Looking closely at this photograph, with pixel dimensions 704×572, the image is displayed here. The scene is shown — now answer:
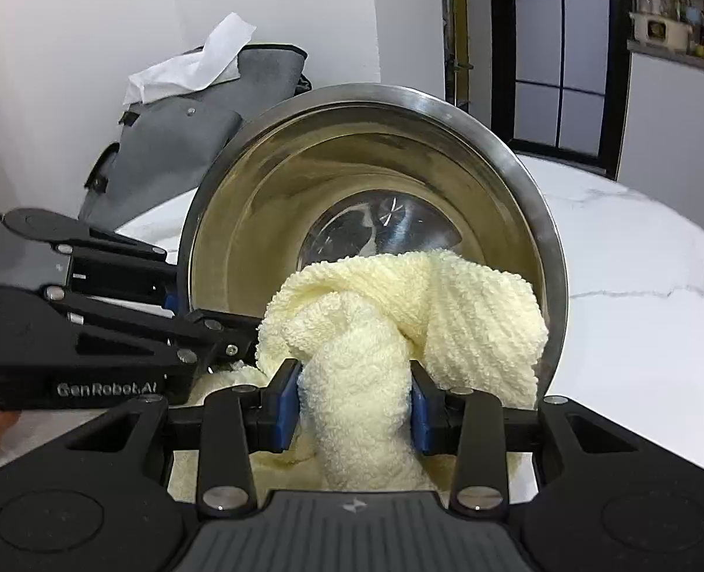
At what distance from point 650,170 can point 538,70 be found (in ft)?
2.849

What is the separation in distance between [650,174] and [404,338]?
5.830 feet

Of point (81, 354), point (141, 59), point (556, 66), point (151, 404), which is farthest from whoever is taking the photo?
point (556, 66)

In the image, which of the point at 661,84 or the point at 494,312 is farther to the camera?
the point at 661,84

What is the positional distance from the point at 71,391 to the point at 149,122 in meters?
0.620

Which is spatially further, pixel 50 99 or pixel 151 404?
pixel 50 99

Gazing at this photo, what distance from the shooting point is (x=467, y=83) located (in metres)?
2.090

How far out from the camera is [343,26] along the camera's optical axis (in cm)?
58.3

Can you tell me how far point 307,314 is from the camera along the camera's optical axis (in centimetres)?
13.6

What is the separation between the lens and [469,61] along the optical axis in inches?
79.70

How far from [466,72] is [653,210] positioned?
2072mm

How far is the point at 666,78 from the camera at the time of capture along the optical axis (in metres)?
1.133

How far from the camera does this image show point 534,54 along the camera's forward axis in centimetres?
185.8

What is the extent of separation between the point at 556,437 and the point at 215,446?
6.4cm

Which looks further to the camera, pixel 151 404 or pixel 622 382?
pixel 622 382

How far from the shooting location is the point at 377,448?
103 mm

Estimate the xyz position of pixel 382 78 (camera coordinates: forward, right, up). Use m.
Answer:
(0.619, 0.048, 0.322)

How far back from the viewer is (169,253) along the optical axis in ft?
1.059

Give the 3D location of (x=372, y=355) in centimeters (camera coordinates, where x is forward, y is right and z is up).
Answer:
(11.6, 0.5, -1.9)

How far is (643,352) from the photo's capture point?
0.200 meters

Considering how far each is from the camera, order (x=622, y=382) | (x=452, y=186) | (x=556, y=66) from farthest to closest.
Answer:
1. (x=556, y=66)
2. (x=622, y=382)
3. (x=452, y=186)

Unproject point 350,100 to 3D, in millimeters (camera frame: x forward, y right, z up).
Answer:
(137, -1, 62)

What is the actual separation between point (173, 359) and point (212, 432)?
6.2cm
